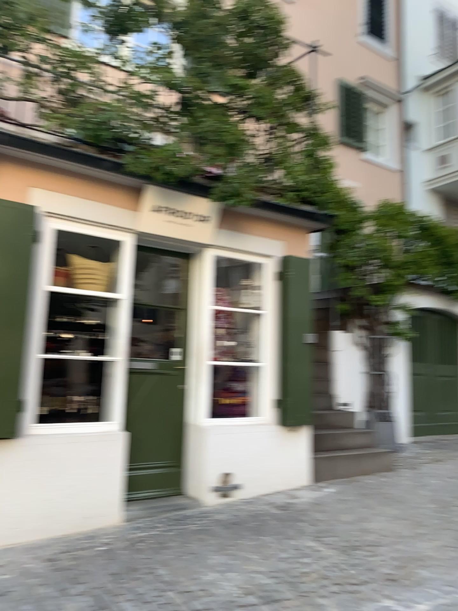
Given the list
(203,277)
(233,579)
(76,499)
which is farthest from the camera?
(203,277)

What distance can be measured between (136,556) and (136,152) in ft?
9.63

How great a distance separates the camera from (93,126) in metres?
3.85

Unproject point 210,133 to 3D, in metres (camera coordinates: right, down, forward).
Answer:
(-0.16, -1.44, 4.42)

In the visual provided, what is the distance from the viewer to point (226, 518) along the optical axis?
159 inches

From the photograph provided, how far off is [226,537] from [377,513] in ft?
4.55

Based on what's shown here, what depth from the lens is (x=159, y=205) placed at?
4.40 meters

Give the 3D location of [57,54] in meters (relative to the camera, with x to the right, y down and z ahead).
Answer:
(-1.35, -1.92, 4.01)

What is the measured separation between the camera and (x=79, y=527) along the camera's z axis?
374cm

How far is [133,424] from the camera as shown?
14.8ft

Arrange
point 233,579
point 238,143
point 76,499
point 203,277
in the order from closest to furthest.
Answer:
1. point 233,579
2. point 76,499
3. point 238,143
4. point 203,277

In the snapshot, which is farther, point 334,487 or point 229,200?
point 334,487

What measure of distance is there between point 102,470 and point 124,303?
134 centimetres

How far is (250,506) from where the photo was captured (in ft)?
14.2

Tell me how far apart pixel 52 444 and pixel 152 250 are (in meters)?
1.95

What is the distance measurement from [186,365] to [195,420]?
0.51 m

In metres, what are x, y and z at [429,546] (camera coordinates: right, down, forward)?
(1.44, 1.77, 3.62)

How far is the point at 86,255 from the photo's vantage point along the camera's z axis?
4.21m

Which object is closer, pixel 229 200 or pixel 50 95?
pixel 50 95

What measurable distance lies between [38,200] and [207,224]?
1.48 meters

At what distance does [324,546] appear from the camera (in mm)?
3564

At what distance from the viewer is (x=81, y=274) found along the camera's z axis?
4.14m
